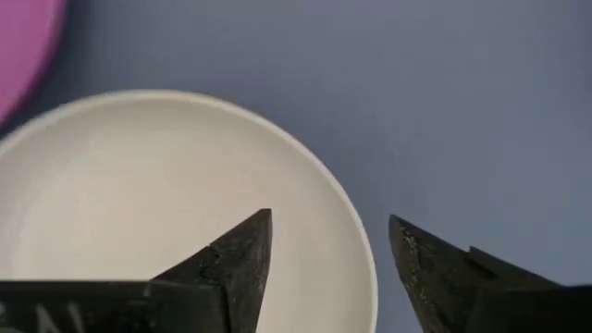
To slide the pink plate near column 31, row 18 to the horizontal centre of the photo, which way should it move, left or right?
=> Right.
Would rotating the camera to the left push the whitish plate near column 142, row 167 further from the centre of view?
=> No.
